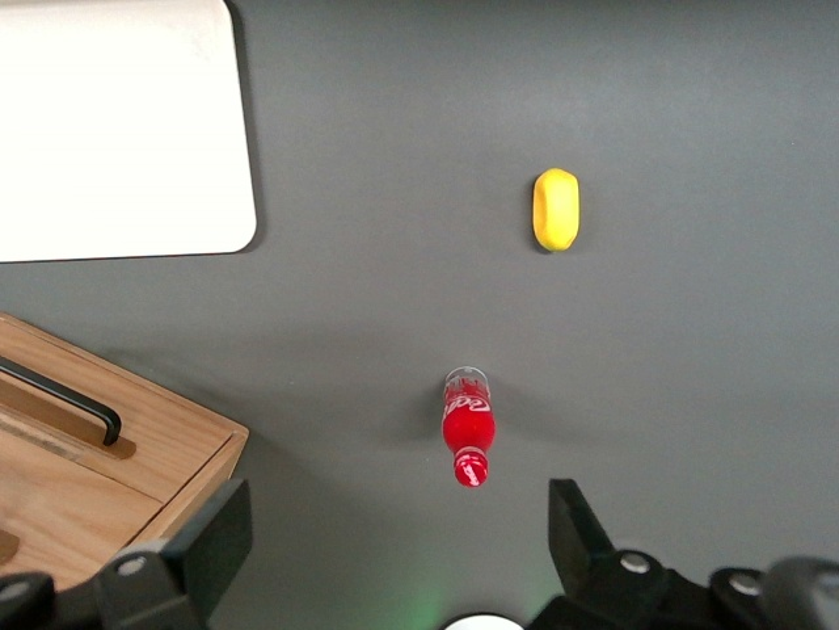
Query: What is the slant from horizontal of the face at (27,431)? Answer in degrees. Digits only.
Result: 84
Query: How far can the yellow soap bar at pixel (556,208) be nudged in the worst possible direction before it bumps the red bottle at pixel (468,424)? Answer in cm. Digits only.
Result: 15.3
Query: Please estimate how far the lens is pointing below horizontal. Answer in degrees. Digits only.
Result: 76
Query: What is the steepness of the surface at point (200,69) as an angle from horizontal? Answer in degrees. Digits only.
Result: 0
